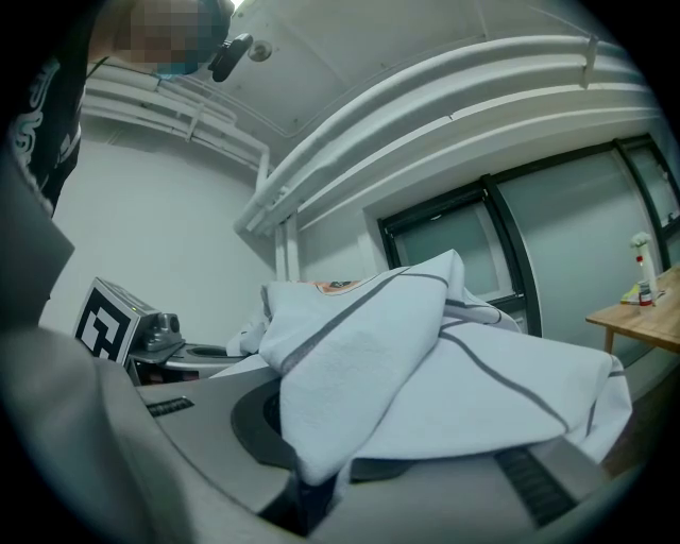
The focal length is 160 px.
How much distance separates the camera from the point at x=375, y=198?
About 1074 millimeters.
What's the camera depth reading for the point at x=201, y=322?
About 964 millimeters.
Which one is deeper in the image, the point at x=412, y=210 or the point at x=260, y=257?
The point at x=260, y=257.
How far is it from the point at x=260, y=257 over to the point at x=343, y=189?
About 1047 millimeters.
